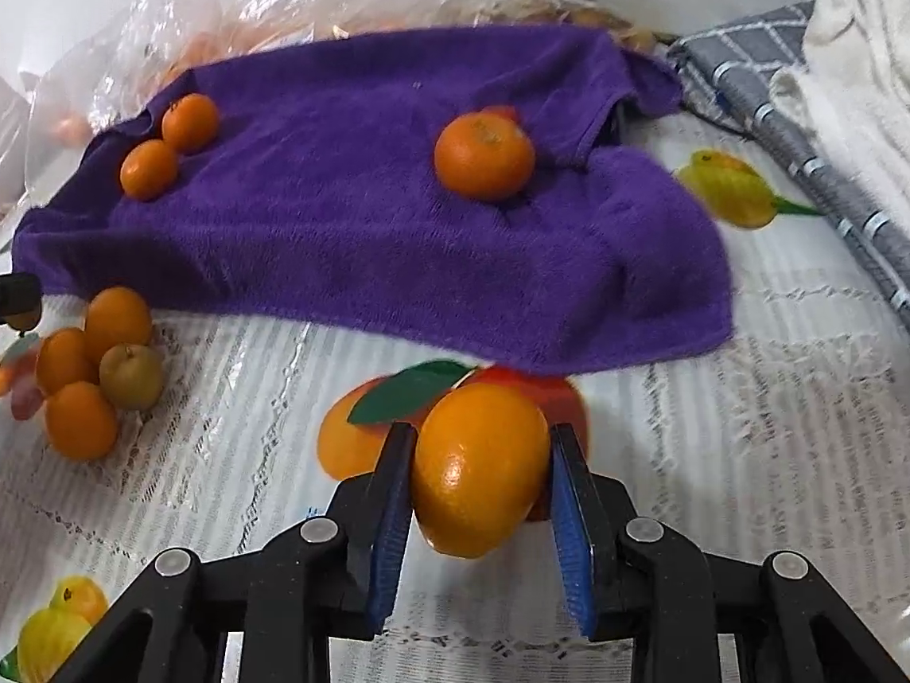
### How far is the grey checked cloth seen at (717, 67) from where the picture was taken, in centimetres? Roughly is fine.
About 23 cm.

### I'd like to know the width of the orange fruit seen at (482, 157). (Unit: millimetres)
About 41 mm.

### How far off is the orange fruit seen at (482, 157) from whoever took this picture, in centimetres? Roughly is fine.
About 18 cm.

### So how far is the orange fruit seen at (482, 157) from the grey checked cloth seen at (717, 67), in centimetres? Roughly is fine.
About 16 cm.

